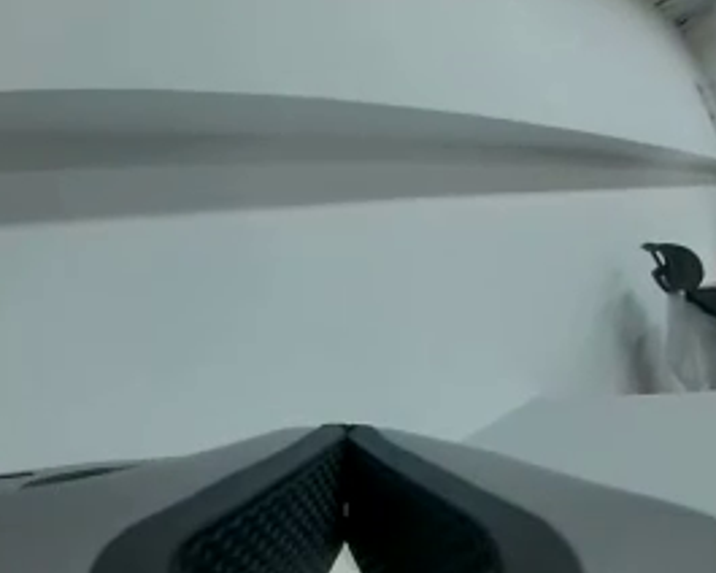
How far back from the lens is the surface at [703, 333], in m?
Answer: 1.123 metres
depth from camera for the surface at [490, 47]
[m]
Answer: 1.024 metres
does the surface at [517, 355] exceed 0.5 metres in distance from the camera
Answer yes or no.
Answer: Yes
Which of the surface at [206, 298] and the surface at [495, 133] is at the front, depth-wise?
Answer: The surface at [206, 298]
